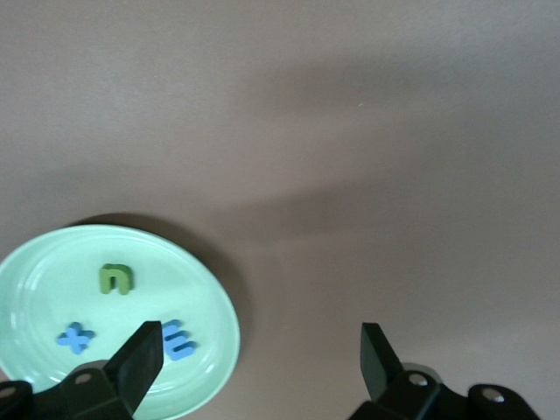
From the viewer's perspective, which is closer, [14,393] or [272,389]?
[14,393]

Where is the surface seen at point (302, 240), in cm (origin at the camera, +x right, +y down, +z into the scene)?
(1.6, 2.2, 28.1)

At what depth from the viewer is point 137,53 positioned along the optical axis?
8.93 inches

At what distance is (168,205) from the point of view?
264 mm

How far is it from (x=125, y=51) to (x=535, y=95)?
29.6 cm

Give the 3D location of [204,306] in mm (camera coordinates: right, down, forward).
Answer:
(-68, 80, 293)

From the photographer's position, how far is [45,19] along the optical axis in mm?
217

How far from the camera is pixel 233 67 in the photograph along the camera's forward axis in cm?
23.3

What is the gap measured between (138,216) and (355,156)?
0.576 ft

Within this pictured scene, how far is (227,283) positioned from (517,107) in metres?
0.268

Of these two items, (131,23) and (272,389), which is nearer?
(131,23)

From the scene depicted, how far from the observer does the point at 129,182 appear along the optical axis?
0.257m

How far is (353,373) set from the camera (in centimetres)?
33.5

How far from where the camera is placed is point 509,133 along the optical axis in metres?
0.261

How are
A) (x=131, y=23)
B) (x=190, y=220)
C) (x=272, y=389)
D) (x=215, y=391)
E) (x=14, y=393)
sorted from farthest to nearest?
(x=272, y=389) > (x=215, y=391) > (x=190, y=220) > (x=131, y=23) > (x=14, y=393)

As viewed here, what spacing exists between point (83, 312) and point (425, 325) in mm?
309

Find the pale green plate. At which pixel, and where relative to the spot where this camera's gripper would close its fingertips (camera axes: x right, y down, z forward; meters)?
[35, 263], offset (-0.185, -0.023, 0.101)

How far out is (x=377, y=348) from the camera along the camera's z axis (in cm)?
12.5
